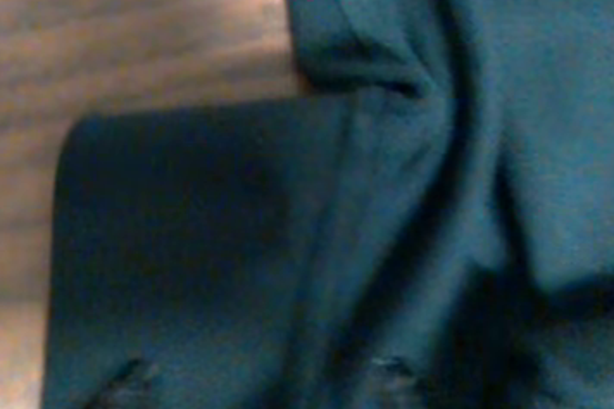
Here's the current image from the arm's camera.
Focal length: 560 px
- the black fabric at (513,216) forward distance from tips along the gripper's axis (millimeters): 57
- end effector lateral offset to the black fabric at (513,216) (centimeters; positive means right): +6.5
